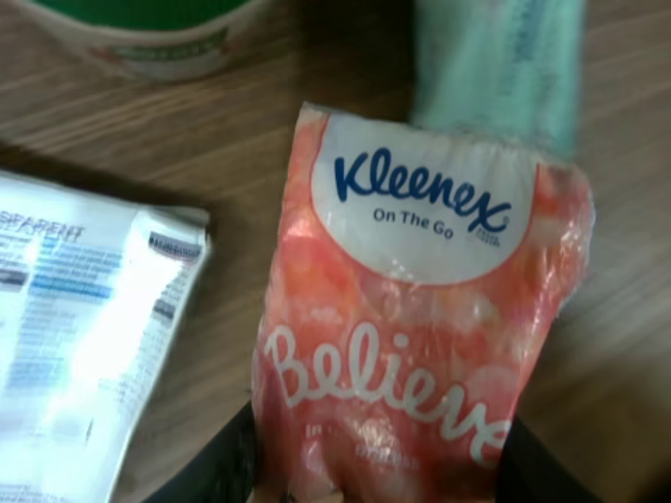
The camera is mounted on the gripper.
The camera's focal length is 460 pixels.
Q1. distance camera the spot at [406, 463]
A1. ~0.073 m

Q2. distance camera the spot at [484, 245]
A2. ~0.073 m

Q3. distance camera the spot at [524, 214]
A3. ~0.073 m

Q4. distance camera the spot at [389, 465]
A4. ~0.074 m

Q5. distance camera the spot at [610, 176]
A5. ~0.197 m

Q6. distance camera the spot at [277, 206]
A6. ~0.159 m

